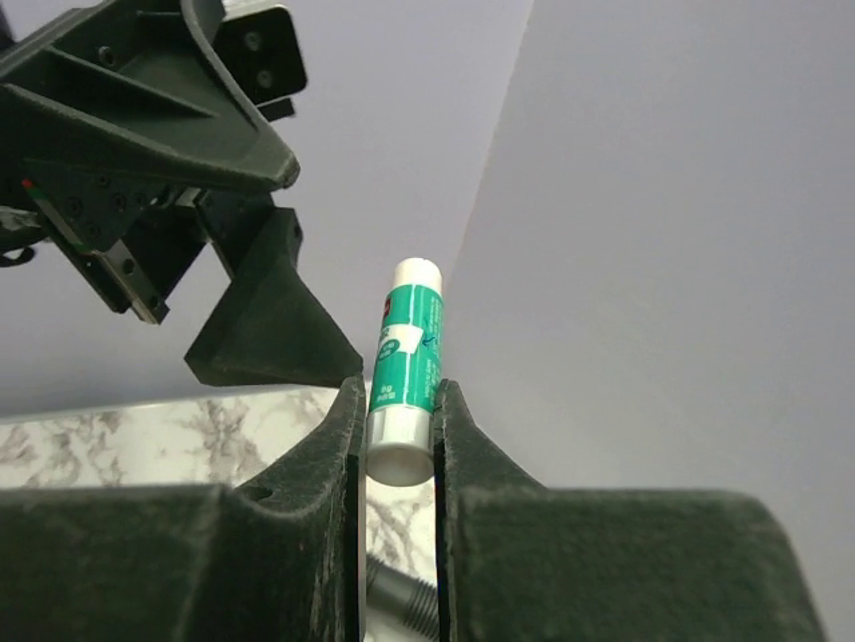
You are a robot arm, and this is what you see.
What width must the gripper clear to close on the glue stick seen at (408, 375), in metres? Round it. 0.02
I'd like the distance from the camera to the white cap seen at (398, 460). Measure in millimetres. 130
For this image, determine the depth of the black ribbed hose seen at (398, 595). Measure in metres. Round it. 0.50
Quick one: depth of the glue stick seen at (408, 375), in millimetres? 141
